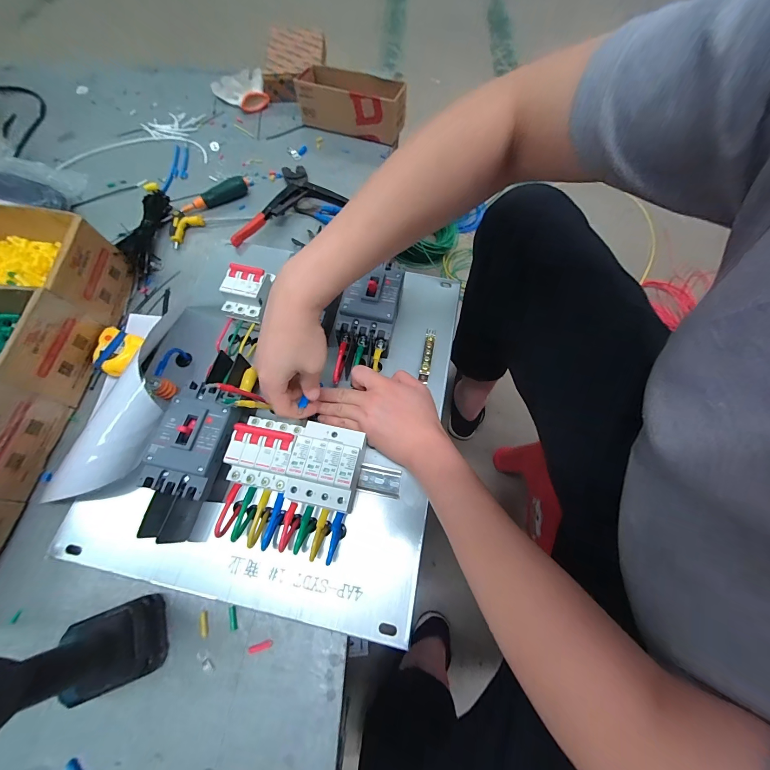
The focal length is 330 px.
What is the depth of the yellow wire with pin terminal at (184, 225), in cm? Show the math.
Edge pixels: (171, 241), (202, 215)
True span ≈ 7.5 cm
Apparent span = √((202 - 171)² + (241 - 215)²) = 40 px
Depth = focal length × true span / apparent span = 330 × 7.5 / 40 = 61.9 cm
